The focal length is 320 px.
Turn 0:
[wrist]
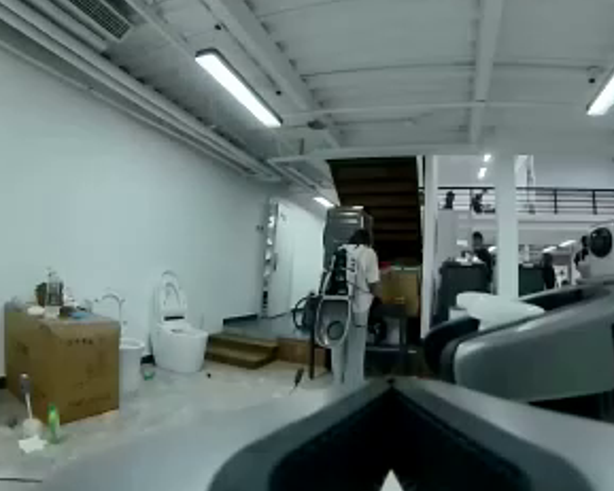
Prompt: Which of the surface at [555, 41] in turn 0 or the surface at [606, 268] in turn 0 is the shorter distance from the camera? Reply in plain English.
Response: Of the two, the surface at [555, 41] in turn 0 and the surface at [606, 268] in turn 0, the one nearest the camera is the surface at [606, 268] in turn 0.

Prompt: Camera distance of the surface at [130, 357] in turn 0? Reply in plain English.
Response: Measured from the camera, the surface at [130, 357] in turn 0 is 2.57 m away.

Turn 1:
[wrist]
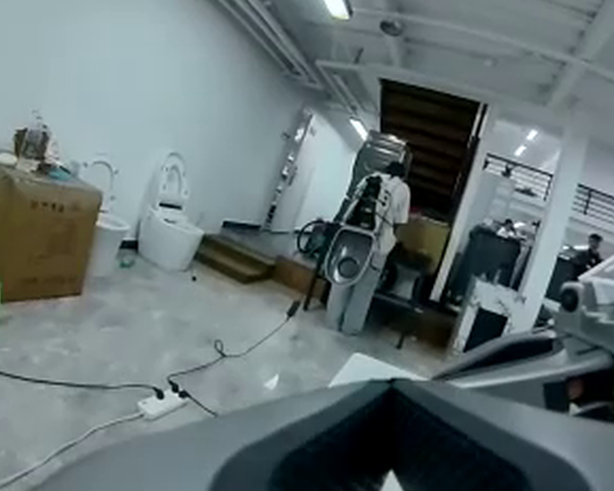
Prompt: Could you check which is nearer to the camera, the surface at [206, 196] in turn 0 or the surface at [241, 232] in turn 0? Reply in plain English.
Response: Of the surface at [206, 196] in turn 0 and the surface at [241, 232] in turn 0, the camera is closer to the surface at [206, 196] in turn 0.

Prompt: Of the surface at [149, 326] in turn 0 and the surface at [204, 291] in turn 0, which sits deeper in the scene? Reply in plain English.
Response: As for the surface at [149, 326] in turn 0 and the surface at [204, 291] in turn 0, the farther away is the surface at [204, 291] in turn 0.

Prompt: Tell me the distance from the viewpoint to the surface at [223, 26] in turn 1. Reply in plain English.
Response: The camera sees the surface at [223, 26] in turn 1 at a depth of 2.90 m.

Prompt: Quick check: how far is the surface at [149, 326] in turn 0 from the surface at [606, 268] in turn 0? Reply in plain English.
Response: Measured in 3D, the distance from the surface at [149, 326] in turn 0 to the surface at [606, 268] in turn 0 is 3.81 m.

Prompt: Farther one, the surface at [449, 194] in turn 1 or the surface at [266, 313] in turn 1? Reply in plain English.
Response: Depth comparison of the surface at [449, 194] in turn 1 and the surface at [266, 313] in turn 1: the farther is the surface at [449, 194] in turn 1.

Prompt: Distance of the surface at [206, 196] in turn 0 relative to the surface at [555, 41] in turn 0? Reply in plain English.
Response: Between the surface at [555, 41] in turn 0 and the surface at [206, 196] in turn 0, the distance is 4.11 m.

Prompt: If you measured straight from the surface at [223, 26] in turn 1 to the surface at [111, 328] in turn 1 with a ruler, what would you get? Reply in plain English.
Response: distance from the surface at [223, 26] in turn 1 to the surface at [111, 328] in turn 1 is roughly 2.89 m

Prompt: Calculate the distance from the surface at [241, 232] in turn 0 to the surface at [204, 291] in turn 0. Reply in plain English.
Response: The straight-line distance between the surface at [241, 232] in turn 0 and the surface at [204, 291] in turn 0 is 1.12 m.

